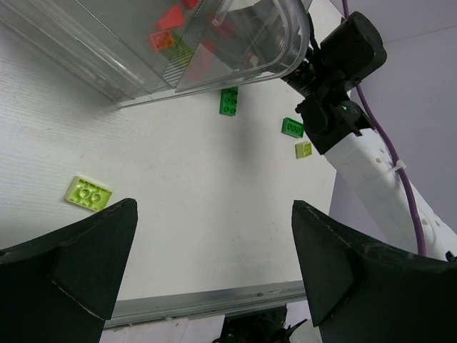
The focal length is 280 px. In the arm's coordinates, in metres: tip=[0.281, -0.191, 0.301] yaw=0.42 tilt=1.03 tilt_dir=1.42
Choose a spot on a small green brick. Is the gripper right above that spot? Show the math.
Small green brick: at (84, 193)
Spot straight below the gripper: (72, 173)
Offset right in the image ~ 0.011 m
Offset up in the image ~ -0.026 m
Image right, in the arm's axes = (cos(yaw), sin(yaw)) = (cos(0.42), sin(0.42)) = (0.913, 0.408)
Image up, in the arm's axes = (-sin(yaw), cos(yaw)) = (-0.408, 0.913)
Move = offset right * image right + offset up * image up = 0.011 * (0.913, 0.408) + (-0.026) * (-0.408, 0.913) = (0.021, -0.019) m
New position = tip + move = (0.281, -0.191) + (0.021, -0.019) = (0.302, -0.210) m
Distance to move = sqrt(0.021**2 + (-0.019)**2) = 0.028 m
Lined up (within 0.02 m)? 0.028 >= 0.02, so no
